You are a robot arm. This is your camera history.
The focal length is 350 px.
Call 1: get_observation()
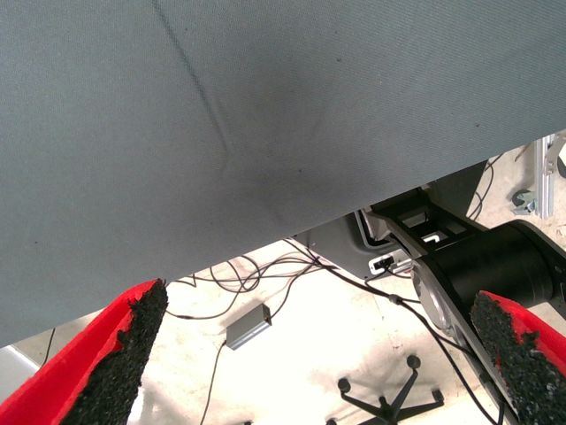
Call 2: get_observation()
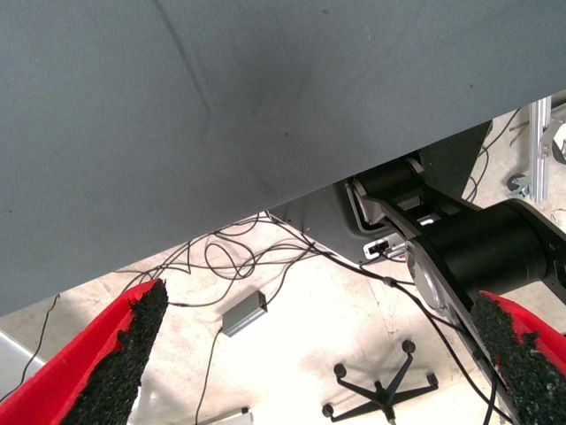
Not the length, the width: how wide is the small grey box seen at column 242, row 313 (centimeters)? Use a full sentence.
The true width of the small grey box seen at column 242, row 313 is 10 centimetres.
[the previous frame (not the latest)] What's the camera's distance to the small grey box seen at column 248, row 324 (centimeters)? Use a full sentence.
The distance between the camera and the small grey box seen at column 248, row 324 comes out to 144 centimetres.
